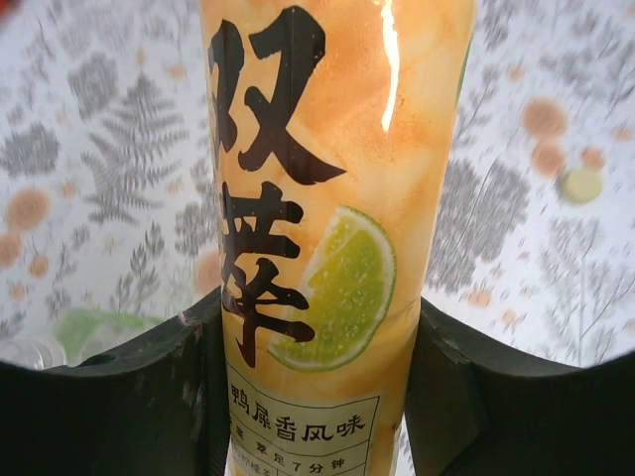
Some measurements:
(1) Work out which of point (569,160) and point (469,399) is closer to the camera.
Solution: point (469,399)
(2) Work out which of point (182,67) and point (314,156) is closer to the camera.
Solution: point (314,156)
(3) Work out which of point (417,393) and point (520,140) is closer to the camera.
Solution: point (417,393)
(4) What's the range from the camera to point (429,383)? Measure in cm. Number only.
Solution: 9.2
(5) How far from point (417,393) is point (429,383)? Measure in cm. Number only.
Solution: 1.1
